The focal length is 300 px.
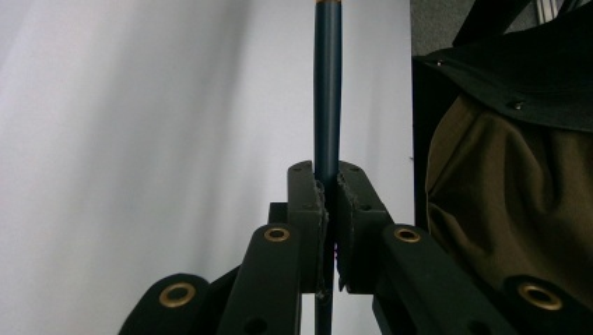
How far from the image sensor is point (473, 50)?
0.388 m

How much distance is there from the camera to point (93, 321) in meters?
0.168

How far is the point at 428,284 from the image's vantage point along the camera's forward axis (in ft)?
0.182

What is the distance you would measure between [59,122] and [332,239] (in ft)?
0.658

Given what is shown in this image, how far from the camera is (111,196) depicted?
0.187 meters

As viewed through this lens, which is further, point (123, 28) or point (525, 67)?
point (525, 67)

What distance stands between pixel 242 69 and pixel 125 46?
3.33 inches

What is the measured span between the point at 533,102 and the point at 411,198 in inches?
8.26

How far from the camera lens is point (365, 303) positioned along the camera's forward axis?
0.187 meters

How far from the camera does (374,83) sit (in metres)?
0.230

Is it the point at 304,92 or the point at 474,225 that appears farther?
the point at 474,225

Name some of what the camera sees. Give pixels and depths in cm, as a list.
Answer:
- make-up brush (326, 90): 8.9 cm

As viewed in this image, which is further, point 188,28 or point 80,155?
point 188,28

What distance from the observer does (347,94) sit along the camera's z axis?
0.225 m

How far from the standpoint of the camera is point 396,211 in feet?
0.671

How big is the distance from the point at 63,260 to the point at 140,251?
4.2 cm

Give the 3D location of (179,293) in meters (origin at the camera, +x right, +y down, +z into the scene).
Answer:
(-0.022, 0.024, 0.058)

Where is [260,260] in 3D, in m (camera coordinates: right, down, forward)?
(-0.007, 0.019, 0.063)
